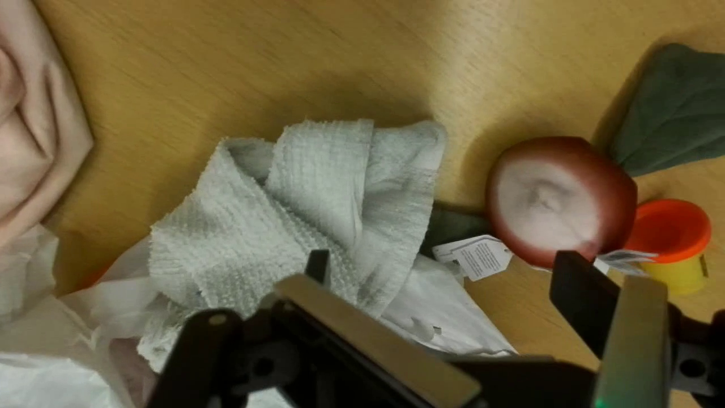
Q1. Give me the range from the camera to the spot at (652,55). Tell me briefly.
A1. Approximately 10.0 inches.

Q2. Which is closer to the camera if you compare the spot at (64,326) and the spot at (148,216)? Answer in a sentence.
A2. It's the spot at (64,326).

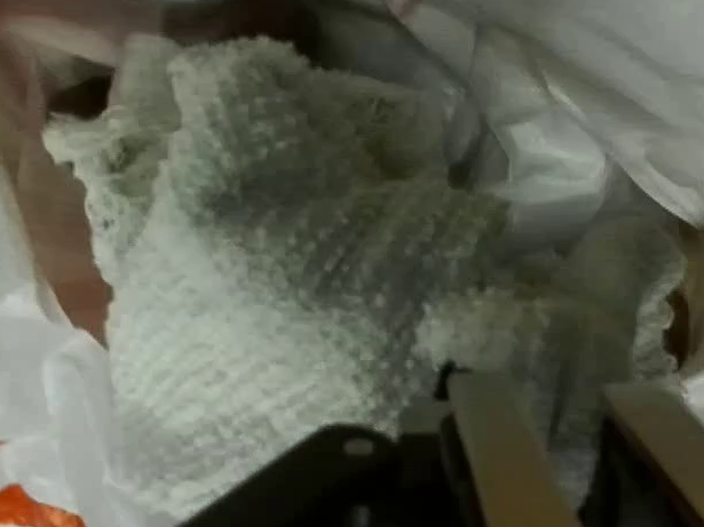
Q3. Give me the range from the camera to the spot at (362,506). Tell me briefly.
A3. Approximately 4.4 inches.

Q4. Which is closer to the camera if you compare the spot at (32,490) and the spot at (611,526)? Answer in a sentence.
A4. It's the spot at (611,526).

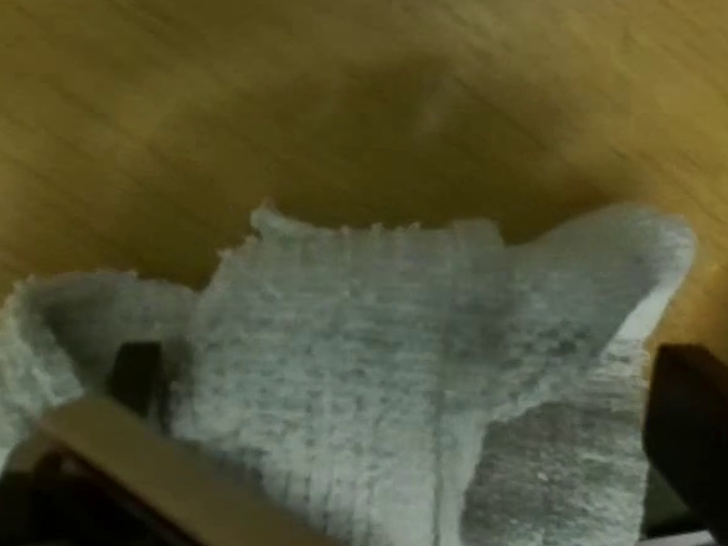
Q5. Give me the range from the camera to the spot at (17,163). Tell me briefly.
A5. Approximately 6.8 inches.

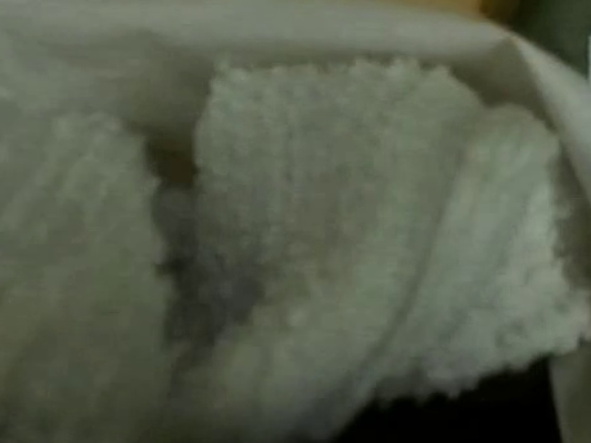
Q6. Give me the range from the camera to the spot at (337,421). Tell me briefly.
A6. Approximately 4.3 inches.

